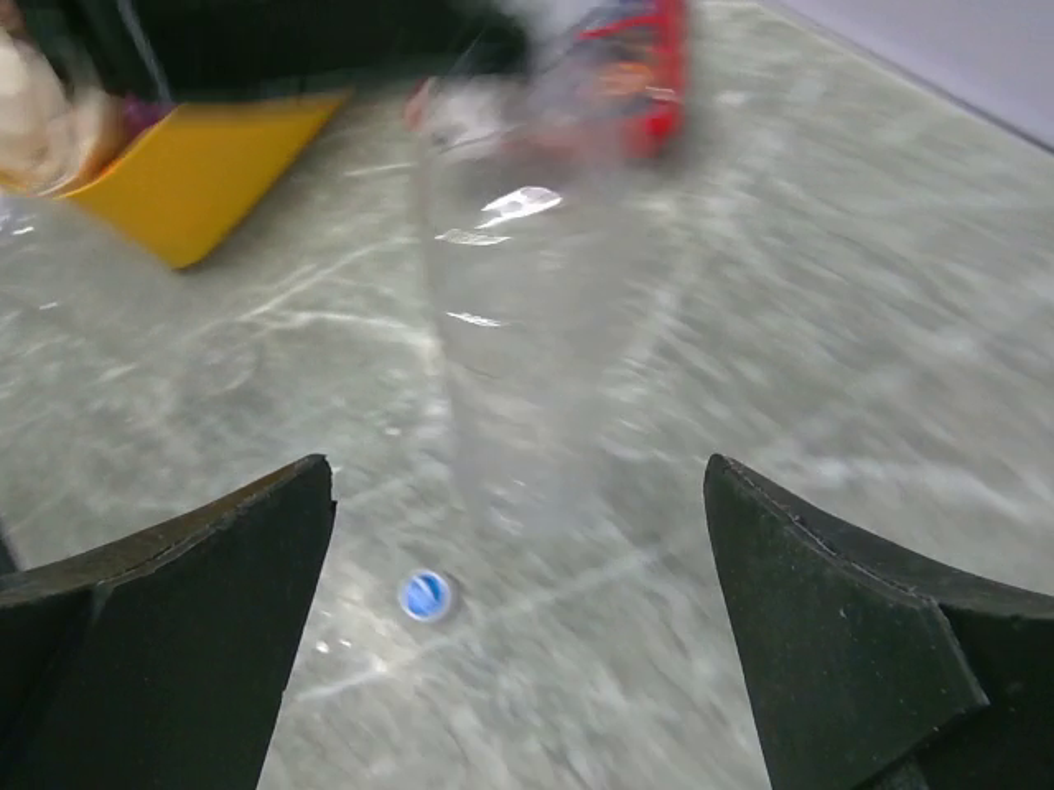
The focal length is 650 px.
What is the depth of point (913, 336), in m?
0.41
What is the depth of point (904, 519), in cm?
37.3
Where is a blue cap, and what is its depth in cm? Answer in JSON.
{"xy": [425, 596], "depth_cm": 38.5}
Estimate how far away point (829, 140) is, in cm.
46.8
